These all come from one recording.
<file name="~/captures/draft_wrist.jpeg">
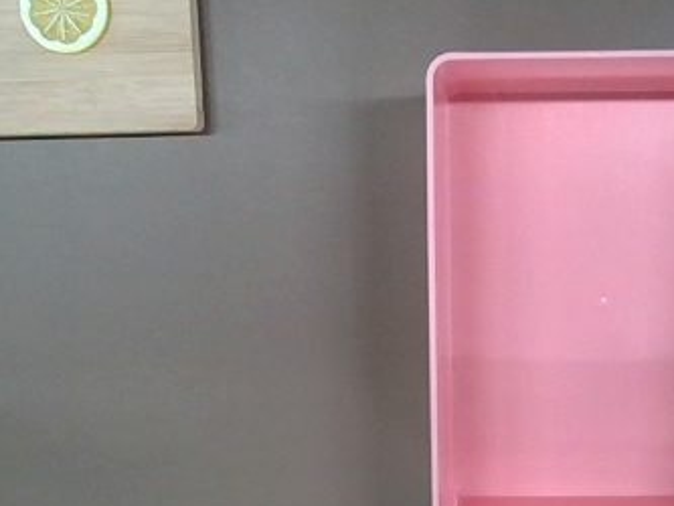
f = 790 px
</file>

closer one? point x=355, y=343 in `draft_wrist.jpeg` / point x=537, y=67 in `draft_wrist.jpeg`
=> point x=537, y=67 in `draft_wrist.jpeg`
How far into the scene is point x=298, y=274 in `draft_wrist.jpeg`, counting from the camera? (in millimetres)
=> 582 millimetres
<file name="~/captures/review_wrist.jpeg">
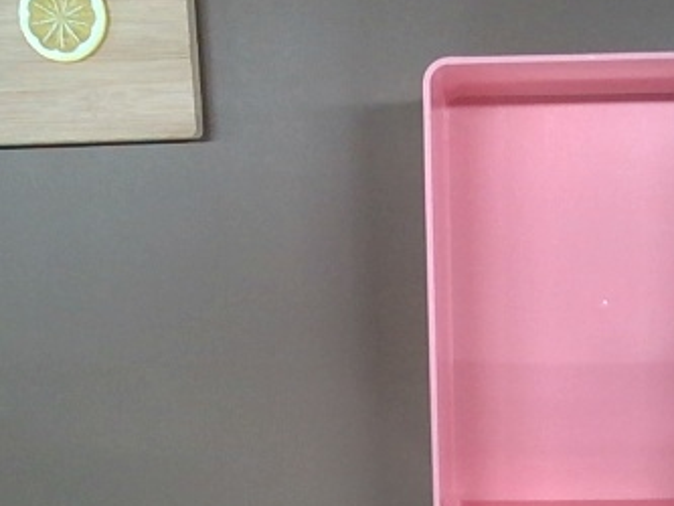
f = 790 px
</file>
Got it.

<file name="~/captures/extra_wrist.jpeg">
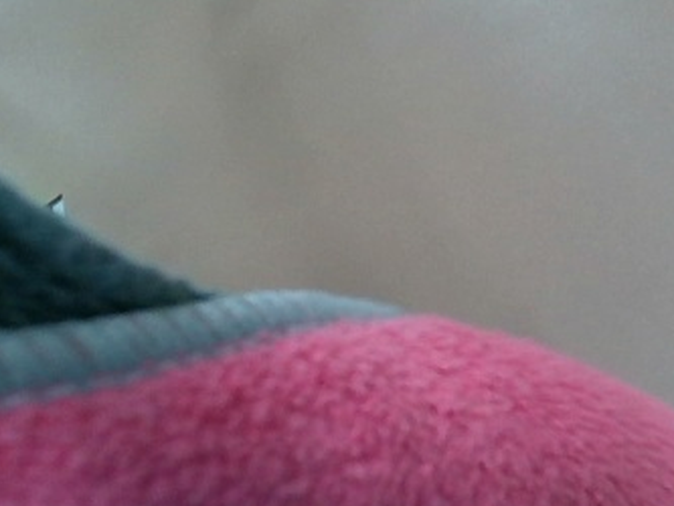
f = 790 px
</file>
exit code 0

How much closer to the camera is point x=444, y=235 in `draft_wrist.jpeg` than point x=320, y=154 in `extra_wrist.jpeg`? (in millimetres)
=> 180 millimetres
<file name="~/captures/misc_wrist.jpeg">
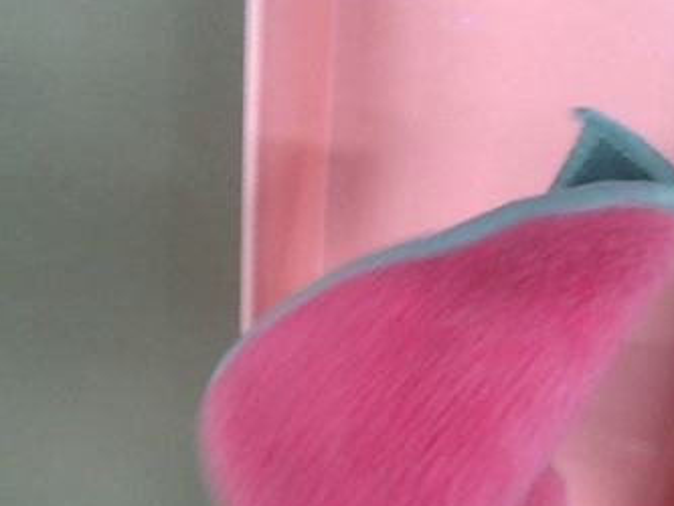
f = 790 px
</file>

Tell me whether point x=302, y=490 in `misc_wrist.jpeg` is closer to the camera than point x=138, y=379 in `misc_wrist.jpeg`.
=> yes
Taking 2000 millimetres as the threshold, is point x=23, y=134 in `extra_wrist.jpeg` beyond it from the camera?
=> no
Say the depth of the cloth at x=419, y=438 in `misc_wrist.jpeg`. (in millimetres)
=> 132 millimetres
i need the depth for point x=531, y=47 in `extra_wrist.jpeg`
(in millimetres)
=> 631 millimetres
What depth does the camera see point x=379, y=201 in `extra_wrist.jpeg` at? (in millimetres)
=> 645 millimetres
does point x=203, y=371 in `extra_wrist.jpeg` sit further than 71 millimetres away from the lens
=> yes
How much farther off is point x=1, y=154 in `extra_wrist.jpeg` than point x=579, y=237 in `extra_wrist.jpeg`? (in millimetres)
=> 492 millimetres
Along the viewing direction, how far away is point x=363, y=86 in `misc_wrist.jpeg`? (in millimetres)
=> 349 millimetres
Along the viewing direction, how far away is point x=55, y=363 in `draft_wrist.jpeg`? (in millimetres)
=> 617 millimetres
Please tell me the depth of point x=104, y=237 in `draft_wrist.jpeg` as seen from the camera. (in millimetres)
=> 602 millimetres
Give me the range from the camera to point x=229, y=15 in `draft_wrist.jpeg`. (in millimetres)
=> 574 millimetres
